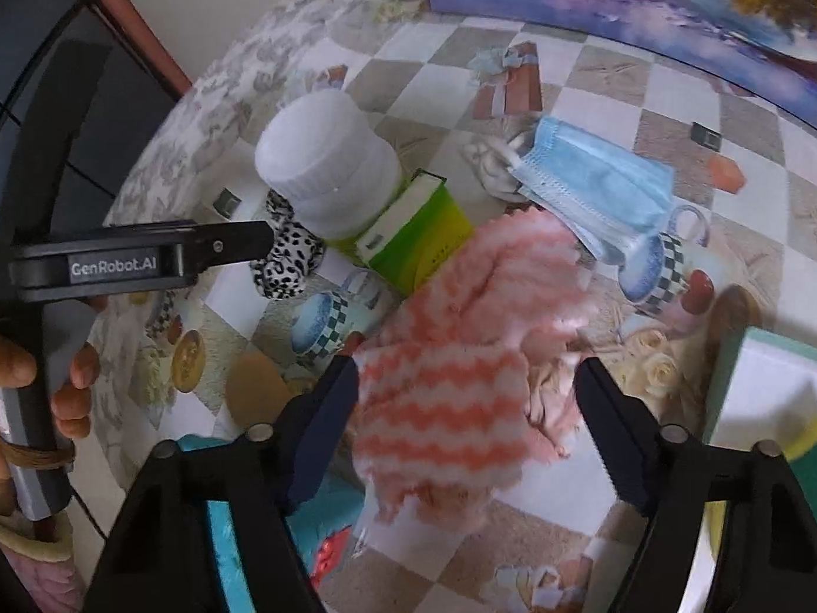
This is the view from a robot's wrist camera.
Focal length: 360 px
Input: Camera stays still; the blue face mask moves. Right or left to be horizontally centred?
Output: left
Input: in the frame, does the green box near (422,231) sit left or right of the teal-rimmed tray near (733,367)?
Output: left
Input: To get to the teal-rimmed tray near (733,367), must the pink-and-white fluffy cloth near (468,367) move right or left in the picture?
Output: right
